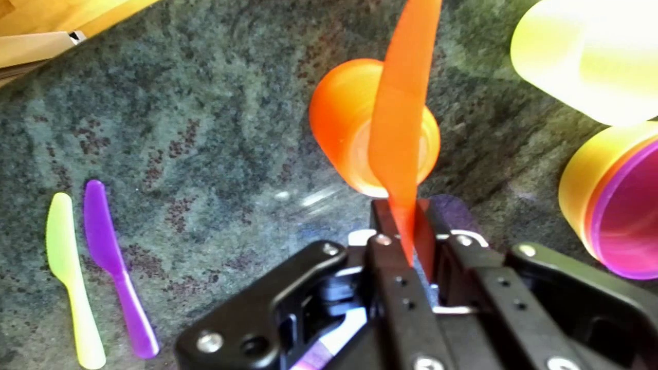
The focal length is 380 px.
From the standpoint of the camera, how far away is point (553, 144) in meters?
0.304

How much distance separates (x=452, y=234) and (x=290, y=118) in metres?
0.169

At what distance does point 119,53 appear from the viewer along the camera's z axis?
0.242 metres

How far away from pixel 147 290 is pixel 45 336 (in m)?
0.102

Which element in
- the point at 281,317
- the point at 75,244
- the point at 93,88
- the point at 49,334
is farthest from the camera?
the point at 49,334

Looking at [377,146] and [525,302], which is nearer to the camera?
[525,302]

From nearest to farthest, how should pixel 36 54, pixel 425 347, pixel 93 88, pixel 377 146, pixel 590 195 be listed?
pixel 425 347 → pixel 377 146 → pixel 93 88 → pixel 590 195 → pixel 36 54

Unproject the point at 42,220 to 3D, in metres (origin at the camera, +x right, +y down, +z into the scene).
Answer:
(-0.216, 0.025, 0.282)

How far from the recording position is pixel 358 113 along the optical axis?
192 mm

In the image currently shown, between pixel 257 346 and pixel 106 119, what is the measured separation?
9.23 inches

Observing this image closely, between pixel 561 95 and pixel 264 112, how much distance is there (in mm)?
188

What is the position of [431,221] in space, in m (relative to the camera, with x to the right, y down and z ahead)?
(0.038, 0.013, 0.144)

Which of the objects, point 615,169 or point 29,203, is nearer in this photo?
point 615,169

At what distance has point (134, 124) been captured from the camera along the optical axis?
261 mm

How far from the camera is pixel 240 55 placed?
250 mm

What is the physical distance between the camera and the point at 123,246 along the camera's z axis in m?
0.299

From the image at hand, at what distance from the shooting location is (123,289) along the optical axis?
1.015 ft

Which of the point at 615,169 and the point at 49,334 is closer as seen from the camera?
the point at 615,169

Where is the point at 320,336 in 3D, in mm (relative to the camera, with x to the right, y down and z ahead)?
(-4, 46, 116)

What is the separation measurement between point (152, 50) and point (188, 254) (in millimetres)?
158

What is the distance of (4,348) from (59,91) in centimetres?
24.3

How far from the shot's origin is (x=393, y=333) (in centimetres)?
7.7

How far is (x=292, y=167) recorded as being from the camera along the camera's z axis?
0.941 feet
